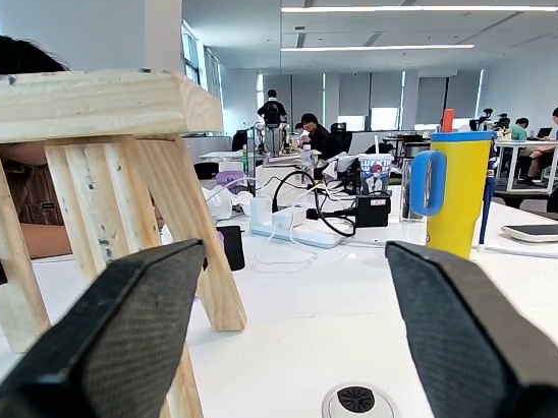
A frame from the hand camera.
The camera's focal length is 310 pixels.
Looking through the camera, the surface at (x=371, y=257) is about 53.4 centimetres away.
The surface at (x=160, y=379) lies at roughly 7.1 centimetres from the camera.
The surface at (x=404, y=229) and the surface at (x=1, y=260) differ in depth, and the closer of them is the surface at (x=1, y=260).
